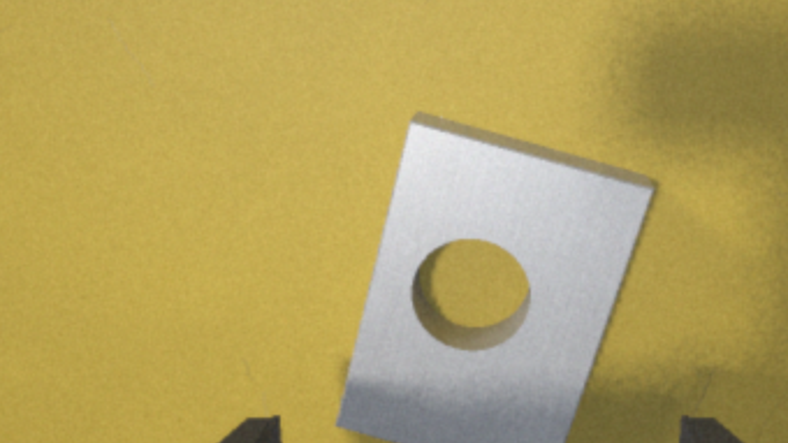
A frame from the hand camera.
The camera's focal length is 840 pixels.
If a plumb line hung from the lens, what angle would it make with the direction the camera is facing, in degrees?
18°

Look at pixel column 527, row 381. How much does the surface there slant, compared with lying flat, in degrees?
0°

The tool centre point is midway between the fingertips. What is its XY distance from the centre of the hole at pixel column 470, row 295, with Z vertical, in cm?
2.5 centimeters

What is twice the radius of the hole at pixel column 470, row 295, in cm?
2.7 centimeters

